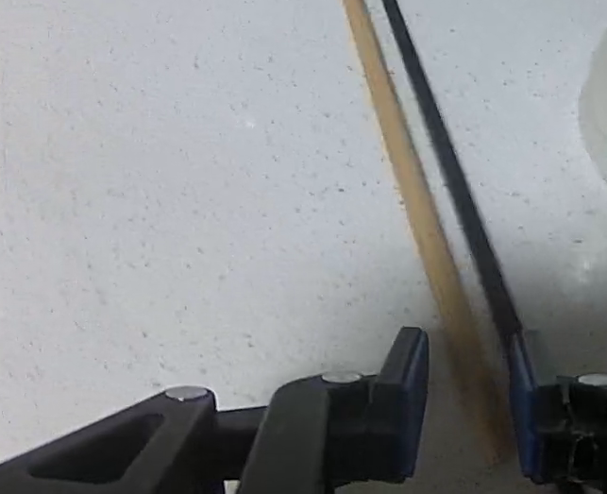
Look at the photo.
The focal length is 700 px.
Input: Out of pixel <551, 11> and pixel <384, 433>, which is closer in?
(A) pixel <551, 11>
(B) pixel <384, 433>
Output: B
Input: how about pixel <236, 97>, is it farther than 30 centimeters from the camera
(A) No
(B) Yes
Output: A
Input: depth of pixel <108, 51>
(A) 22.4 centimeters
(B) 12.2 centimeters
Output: A
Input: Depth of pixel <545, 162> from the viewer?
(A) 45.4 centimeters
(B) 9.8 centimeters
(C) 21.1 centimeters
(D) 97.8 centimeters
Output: C
